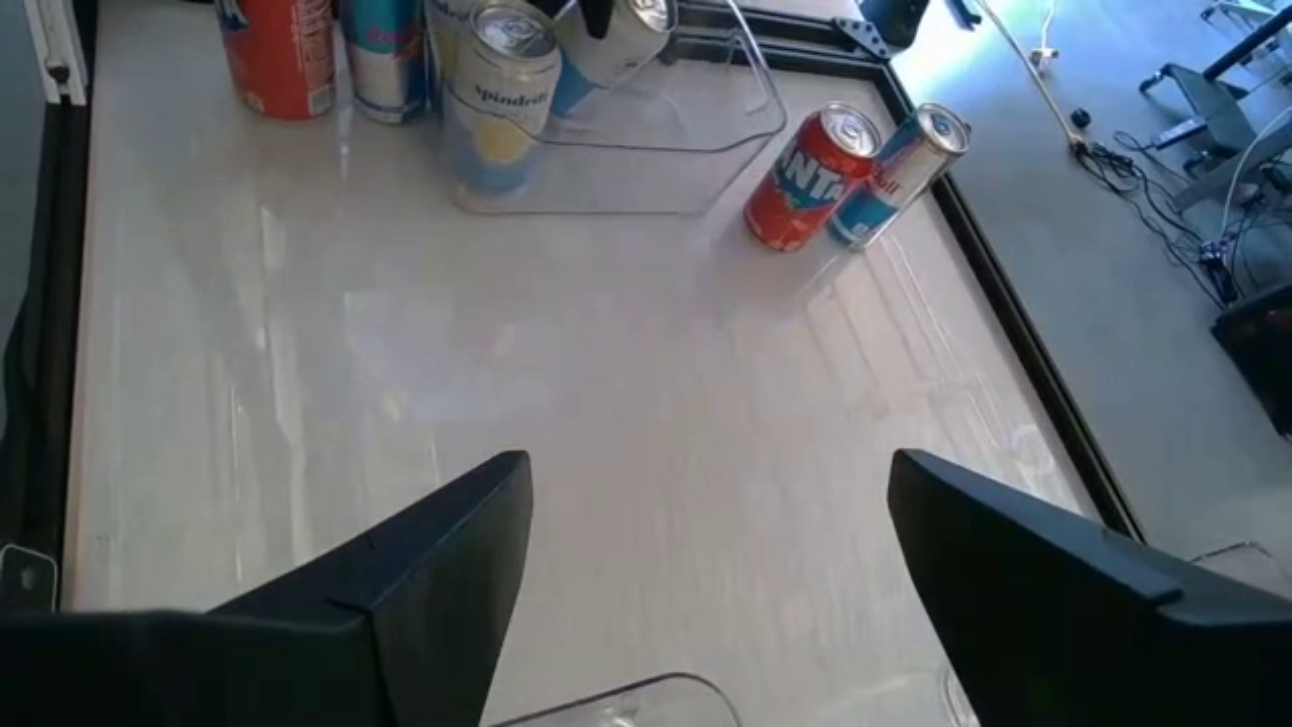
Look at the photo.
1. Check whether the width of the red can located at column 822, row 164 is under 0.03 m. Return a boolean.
false
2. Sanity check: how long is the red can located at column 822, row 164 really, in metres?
0.130
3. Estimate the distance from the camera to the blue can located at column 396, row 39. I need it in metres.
0.435
